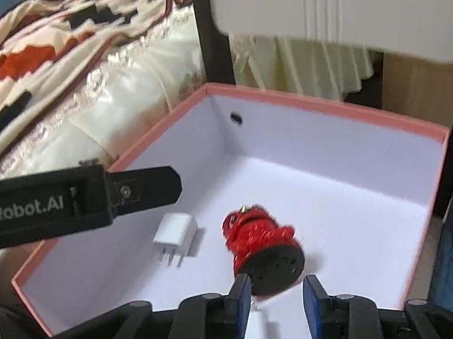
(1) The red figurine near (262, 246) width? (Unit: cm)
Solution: 6.3
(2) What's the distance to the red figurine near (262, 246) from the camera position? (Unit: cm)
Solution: 29.2
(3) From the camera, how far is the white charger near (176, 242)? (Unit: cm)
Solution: 37.0
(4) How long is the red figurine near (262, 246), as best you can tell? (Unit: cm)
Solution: 9.7
